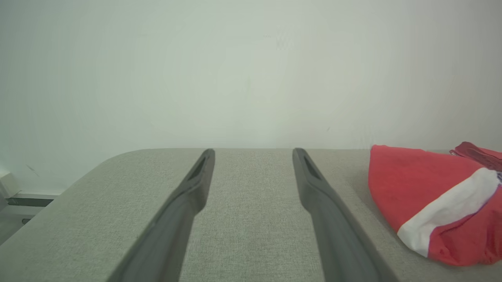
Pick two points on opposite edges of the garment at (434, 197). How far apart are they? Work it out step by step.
Physical size ~ 13.7 cm
Opposite edges: (434, 152), (434, 260)
Size in the image = 260 - 152 = 108 px
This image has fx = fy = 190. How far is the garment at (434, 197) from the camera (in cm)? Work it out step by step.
Depth = focal length * physical size / size in the image = 190 * 13.7 / 108 = 24.1 cm
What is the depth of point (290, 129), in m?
0.624
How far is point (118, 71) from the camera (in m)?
0.538
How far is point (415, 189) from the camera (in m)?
0.241
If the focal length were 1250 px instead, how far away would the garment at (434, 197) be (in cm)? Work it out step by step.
Depth = focal length * physical size / size in the image = 1250 * 13.7 / 108 = 158.6 cm
